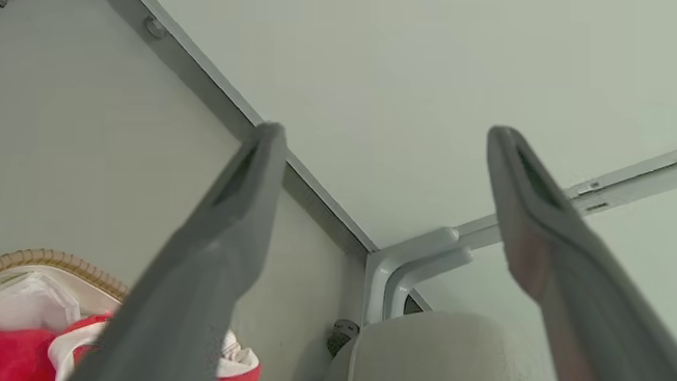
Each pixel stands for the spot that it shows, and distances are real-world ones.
Query: Please give distance of pixel 447,286 from pixel 157,51. Tell me briefly.
Result: I'd say 73.9 centimeters.
Query: Compute the norm of the vector from pixel 49,155 to pixel 633,138. Tell me briefly.
Result: It's about 85.5 centimeters.
Query: How far is pixel 633,138 from me, looking through this camera? Tell me briefly.
Result: 79.4 centimeters or so.
Query: Check whether pixel 157,51 lies at a greater depth than pixel 526,30. Reply YES or NO.
Result: YES.
Query: What distance separates pixel 49,155 from the camera? Tell me briefly.
Result: I'd say 62.7 centimeters.
Query: From this vantage point, how far off is pixel 447,286? Tell me briefly.
Result: Looks like 109.9 centimeters.
